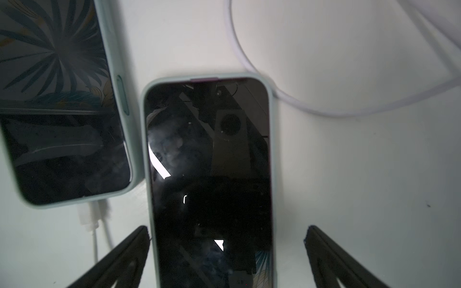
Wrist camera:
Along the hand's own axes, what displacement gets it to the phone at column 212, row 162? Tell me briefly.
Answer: Travel 0.009 metres left, 0.036 metres up and 0.017 metres forward.
